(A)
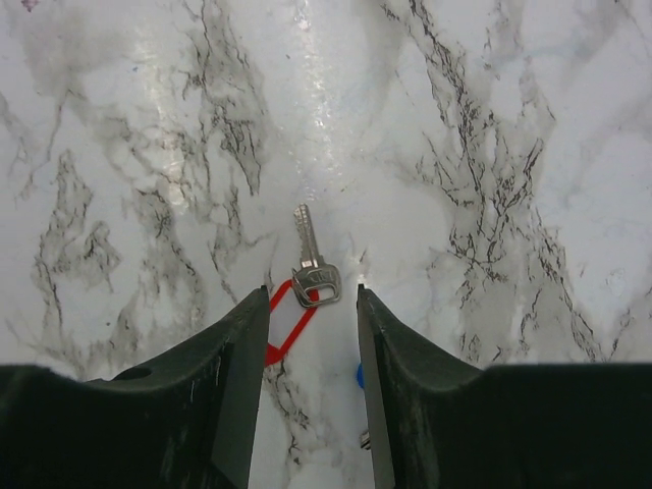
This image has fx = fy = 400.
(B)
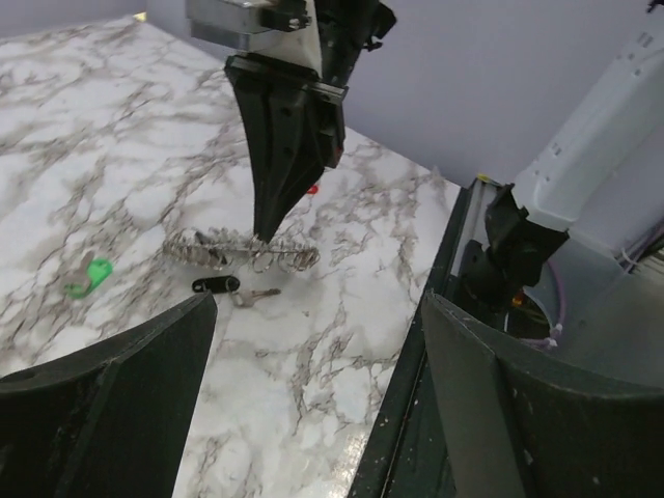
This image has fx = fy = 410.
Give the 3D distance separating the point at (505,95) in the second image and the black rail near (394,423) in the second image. They're about 55.5 centimetres apart.
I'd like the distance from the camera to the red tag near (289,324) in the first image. Estimated at 20.6 centimetres.
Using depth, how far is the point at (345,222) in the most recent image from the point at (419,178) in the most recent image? approx 21.1 centimetres
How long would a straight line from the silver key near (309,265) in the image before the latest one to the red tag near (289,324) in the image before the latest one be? Around 3.2 centimetres, point to point.
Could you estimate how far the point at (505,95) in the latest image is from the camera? Its depth is about 66.6 centimetres.
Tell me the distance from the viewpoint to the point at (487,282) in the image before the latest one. The depth is 21.0 centimetres.
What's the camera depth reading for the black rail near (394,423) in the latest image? Around 38.2 centimetres.
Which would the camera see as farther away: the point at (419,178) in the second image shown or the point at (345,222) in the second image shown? The point at (419,178) in the second image shown, by depth.
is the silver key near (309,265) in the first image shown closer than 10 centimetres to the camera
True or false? False.
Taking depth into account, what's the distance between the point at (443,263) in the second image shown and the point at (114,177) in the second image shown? It comes to 43.4 centimetres.
